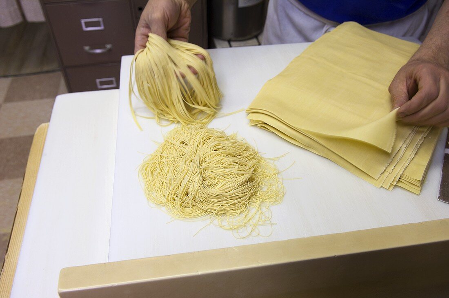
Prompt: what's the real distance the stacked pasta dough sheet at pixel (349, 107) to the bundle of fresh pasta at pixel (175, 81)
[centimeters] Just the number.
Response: 37.1

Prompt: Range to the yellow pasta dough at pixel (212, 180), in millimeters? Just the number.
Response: 995

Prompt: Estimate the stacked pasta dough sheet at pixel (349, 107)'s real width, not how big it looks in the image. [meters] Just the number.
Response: 0.300

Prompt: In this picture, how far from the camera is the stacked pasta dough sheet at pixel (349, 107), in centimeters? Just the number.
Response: 107.6

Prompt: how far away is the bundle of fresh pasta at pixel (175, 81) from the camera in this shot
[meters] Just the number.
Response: 1.098

